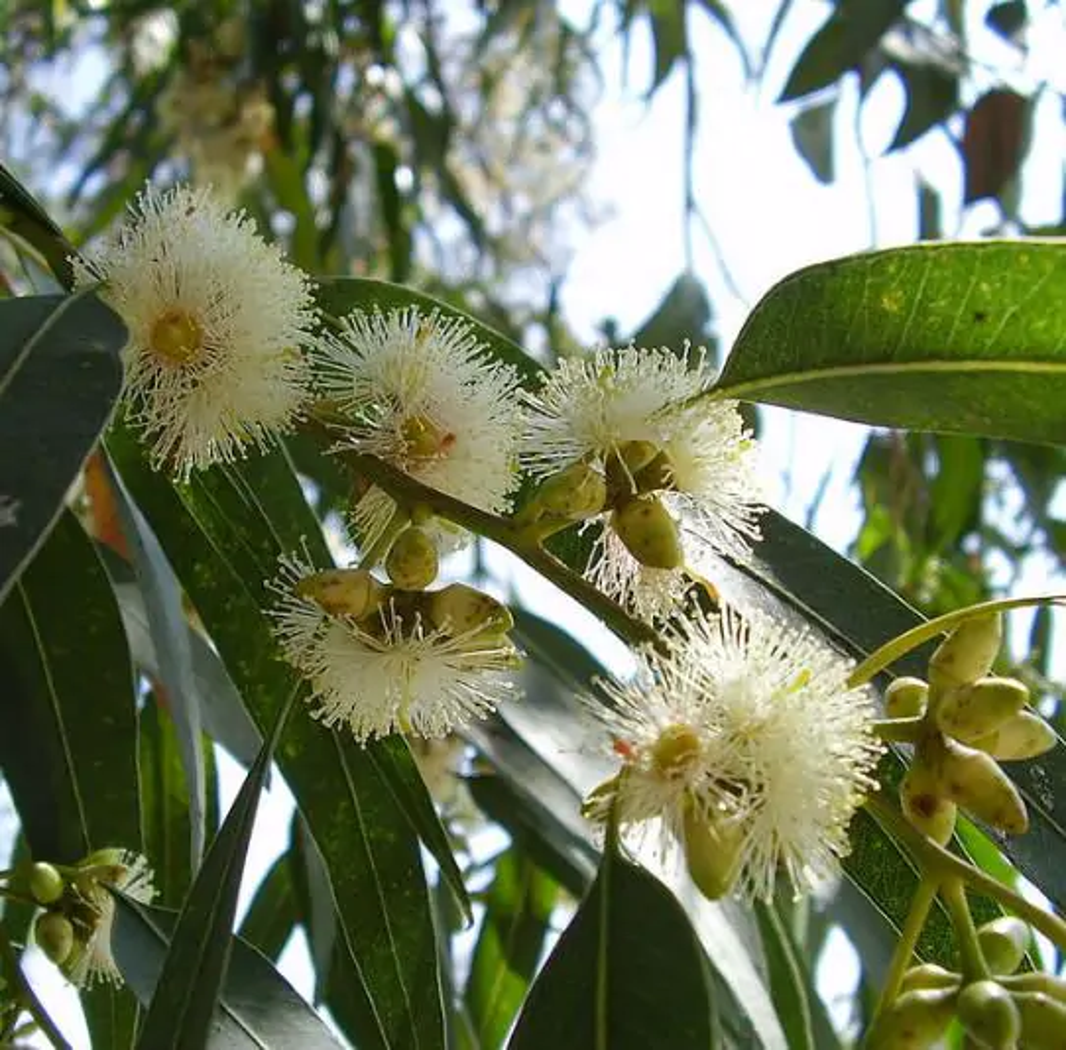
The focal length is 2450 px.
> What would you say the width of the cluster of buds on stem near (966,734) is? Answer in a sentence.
It measures about 0.014 meters.
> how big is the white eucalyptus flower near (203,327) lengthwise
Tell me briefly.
Maybe 0.027 meters.
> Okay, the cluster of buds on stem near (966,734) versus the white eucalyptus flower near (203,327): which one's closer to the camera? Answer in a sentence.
That's the cluster of buds on stem.
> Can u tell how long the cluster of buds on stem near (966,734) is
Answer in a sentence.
It comes to about 0.019 meters.
